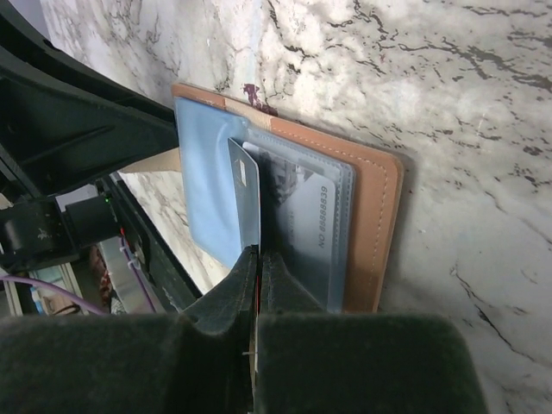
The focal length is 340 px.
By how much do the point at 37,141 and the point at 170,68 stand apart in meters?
0.085

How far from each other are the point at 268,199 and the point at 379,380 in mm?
121

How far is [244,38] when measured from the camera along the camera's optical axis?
0.141m

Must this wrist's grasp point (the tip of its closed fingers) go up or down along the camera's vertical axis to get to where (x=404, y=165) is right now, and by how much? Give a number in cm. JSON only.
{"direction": "up", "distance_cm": 3.3}

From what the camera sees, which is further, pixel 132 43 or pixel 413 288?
pixel 132 43

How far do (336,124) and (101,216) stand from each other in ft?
1.391

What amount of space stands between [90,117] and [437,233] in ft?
0.567

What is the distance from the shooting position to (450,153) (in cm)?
8.9

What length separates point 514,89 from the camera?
73 millimetres

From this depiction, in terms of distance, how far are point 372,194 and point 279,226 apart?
1.99 inches

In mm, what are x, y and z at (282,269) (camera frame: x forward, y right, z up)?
(112, 1, -20)

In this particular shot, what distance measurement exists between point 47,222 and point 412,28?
1.481 ft

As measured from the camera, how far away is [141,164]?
0.714ft

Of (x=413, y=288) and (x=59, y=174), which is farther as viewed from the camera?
(x=59, y=174)

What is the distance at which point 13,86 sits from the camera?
15.7 centimetres

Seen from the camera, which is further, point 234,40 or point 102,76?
point 102,76

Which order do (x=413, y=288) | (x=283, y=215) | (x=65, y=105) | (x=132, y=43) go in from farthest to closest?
1. (x=132, y=43)
2. (x=65, y=105)
3. (x=283, y=215)
4. (x=413, y=288)

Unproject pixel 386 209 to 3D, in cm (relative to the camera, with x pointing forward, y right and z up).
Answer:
(10.5, 3.4, 0.0)

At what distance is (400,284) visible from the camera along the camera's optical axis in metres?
0.117

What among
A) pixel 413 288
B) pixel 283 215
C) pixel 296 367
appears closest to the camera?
pixel 296 367

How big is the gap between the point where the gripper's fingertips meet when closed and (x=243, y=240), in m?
0.033

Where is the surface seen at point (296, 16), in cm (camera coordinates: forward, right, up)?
(11.5, 0.6, 6.6)

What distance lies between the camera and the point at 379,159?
10.2cm

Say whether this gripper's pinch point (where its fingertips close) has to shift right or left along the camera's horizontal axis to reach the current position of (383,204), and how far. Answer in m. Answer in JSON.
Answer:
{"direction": "right", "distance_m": 0.039}

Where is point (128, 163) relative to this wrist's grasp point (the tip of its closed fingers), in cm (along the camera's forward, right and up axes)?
(4.5, -8.1, 4.6)

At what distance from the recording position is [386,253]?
0.113 metres

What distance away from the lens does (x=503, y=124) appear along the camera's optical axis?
0.077 metres
